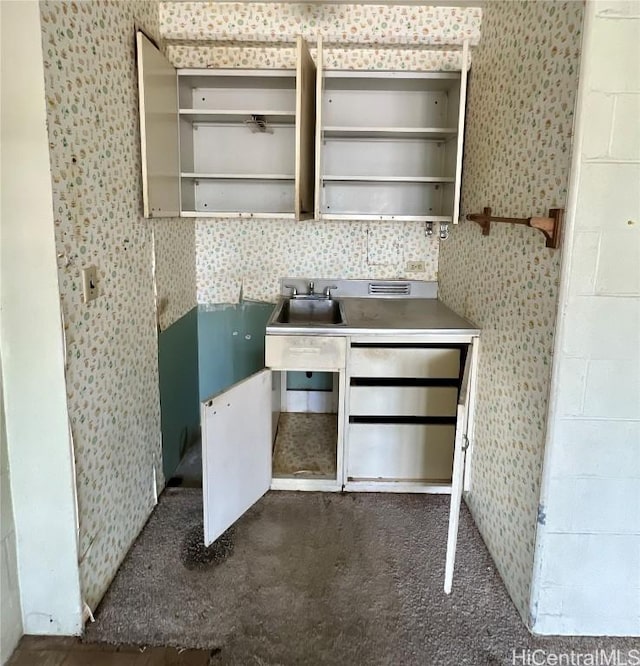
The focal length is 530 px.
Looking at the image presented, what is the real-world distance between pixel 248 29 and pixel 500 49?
1333 millimetres

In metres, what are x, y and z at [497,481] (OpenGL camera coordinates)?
(0.70, -0.58, -2.08)

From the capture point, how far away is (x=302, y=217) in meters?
2.60

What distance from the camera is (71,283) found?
5.30ft

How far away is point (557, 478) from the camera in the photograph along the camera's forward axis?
1.64 metres

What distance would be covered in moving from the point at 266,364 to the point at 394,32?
184 cm

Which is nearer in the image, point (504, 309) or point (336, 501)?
point (504, 309)

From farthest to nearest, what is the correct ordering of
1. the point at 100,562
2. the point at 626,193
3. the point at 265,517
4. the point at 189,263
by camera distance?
the point at 189,263, the point at 265,517, the point at 100,562, the point at 626,193

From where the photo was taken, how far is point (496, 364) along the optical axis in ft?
7.04

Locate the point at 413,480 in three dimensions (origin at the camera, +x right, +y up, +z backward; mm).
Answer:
(463, -730, -2625)

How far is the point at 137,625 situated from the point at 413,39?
115 inches

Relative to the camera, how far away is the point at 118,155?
1971 millimetres

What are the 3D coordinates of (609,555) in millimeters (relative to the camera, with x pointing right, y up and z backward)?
(926, -712, -1696)

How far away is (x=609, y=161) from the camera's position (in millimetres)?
1469

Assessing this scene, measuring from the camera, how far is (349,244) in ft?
10.5

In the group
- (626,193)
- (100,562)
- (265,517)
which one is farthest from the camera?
(265,517)

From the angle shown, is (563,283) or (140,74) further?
(140,74)

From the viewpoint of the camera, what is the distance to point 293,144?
2984 millimetres

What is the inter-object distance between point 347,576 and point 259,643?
451 mm

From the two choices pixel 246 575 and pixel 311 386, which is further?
pixel 311 386

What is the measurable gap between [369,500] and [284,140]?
1984 millimetres

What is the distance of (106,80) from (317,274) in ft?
5.43

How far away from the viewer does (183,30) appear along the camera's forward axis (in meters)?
2.74
